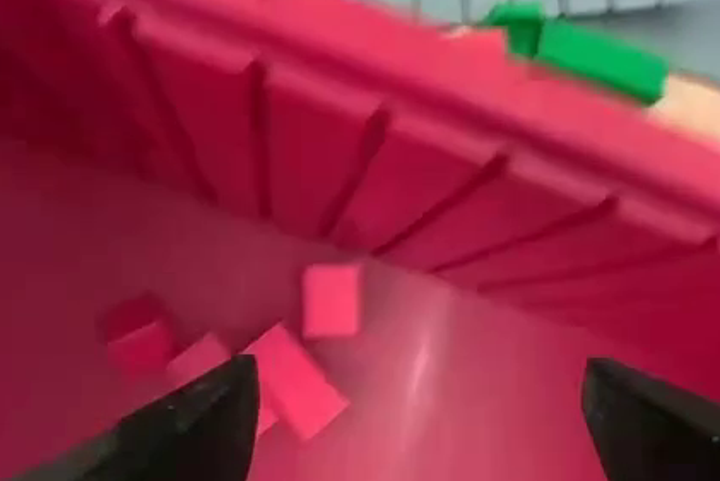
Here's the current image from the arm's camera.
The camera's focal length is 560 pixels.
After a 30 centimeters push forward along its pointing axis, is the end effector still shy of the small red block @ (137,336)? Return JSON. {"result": false}
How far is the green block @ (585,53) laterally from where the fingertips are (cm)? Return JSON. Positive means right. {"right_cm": 12}
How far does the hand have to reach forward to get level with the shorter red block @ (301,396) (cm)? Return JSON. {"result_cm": 17}
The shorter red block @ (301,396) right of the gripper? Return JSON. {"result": false}
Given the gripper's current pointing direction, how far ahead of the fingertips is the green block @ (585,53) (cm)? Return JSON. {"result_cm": 28}
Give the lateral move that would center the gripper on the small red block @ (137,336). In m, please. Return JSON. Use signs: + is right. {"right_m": -0.13}
